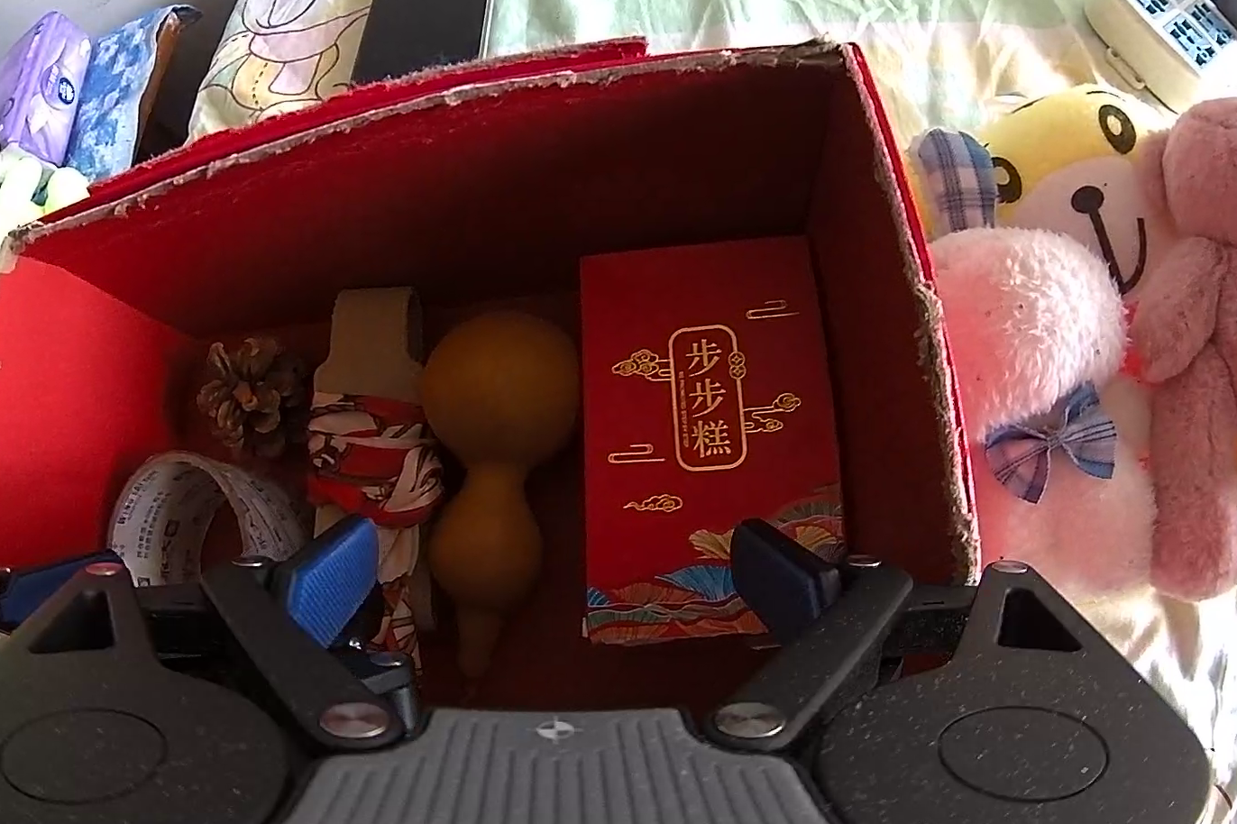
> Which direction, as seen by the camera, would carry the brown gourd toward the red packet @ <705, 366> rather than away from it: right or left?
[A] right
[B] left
[A]
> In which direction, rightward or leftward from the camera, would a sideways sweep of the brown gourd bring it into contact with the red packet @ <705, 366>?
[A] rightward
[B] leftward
[A]
